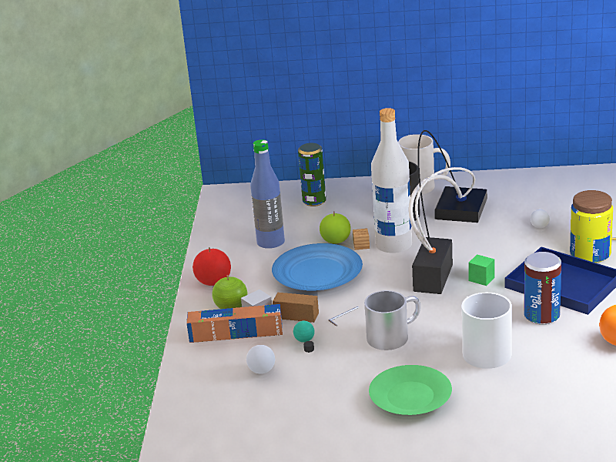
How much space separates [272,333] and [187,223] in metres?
2.087

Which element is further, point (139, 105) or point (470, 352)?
point (139, 105)

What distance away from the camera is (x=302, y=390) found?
87.32 inches

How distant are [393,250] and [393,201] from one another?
115mm

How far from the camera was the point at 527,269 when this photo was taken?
229.9 cm

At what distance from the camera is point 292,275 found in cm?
255.1

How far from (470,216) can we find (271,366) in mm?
651

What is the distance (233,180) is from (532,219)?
2.483 ft

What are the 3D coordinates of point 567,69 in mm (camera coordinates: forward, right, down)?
(2852, 585, -363)

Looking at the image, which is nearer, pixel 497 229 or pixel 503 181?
pixel 497 229

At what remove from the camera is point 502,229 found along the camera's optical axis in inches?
104.56

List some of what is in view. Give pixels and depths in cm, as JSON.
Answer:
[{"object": "box", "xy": [234, 323], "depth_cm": 235.7}, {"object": "bottle", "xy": [266, 199], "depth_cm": 260.4}]

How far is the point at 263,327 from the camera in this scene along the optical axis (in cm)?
236.4

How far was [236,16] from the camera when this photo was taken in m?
2.816

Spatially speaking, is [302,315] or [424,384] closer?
[424,384]

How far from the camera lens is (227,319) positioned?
2.353 meters

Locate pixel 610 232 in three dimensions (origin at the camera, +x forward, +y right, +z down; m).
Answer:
(2.488, 0.593, 0.004)

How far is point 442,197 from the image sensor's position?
2741 millimetres
